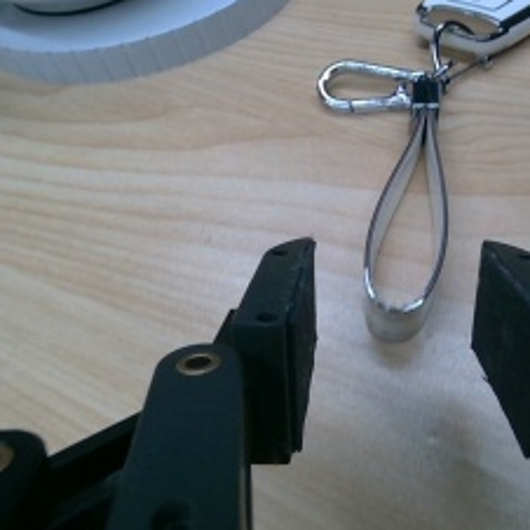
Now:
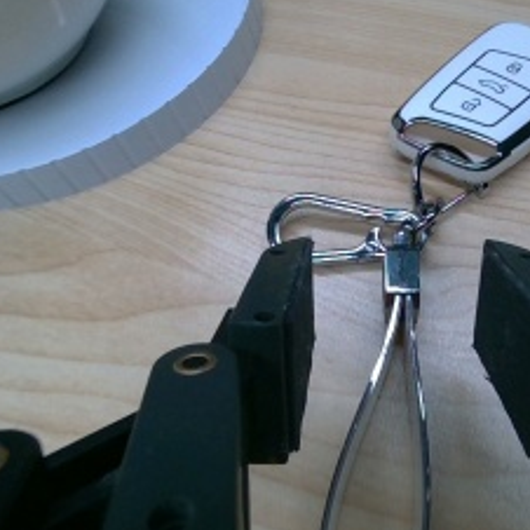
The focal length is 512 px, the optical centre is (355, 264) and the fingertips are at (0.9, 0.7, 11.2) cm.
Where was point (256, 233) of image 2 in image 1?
[309, 94]
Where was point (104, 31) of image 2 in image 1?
out of view
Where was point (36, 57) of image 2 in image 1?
out of view
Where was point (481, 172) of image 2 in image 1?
[486, 43]
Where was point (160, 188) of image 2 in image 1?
[229, 68]
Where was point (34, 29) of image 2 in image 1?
out of view
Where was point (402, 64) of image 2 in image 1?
out of view
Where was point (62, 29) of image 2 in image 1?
out of view
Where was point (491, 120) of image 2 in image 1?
[494, 6]
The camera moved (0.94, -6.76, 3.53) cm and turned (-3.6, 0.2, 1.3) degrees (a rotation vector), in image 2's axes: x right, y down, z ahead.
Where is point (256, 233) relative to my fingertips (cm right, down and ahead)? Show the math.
Same point in image 1: (309, 94)
Lens distortion: small
With the camera's turn undone = (309, 94) rotated by (3.6, -0.2, -1.3) degrees = (302, 59)
Shift in y = 59 - 233 = -174 px
Pixels from centre = 59 - 264 = -205 px
Depth = (focal length · move down - pixels from centre · move ahead) / shift = (512 · (-6.76) - (-205) · 3.53) / (-174) = (-3461.12 - (-723.65)) / (-174) = -2737.47 / (-174) = 15.7 cm
Right of the camera = (x - centre x) · depth / focal length = (256 - 355) · 15.7 / 512 = -3.0 cm
Down from the camera = (y - centre y) · depth / focal length = (233 - 264) · 15.7 / 512 = -1.0 cm
From the fingertips = (right, down, depth) - fingertips = (-3.0, -1.0, 15.7) - (0.9, 0.7, 11.2) = (-3.9, -1.7, 4.5) cm
Between the fingers? no
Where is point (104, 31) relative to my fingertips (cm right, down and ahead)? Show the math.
Same point in image 1: out of view, so can't triangulate
Estimated depth ≈ 19.0 cm
Right of the camera = (x - centre x) · depth / focal length = (104 - 355) · 19.0 / 512 = -9.3 cm
Down from the camera = (y - centre y) · depth / focal length = (31 - 264) · 19.0 / 512 = -8.6 cm
From the fingertips = (right, down, depth) - fingertips = (-9.3, -8.6, 19.0) - (0.9, 0.7, 11.2) = (-10.2, -9.3, 7.8) cm
Between the fingers? no
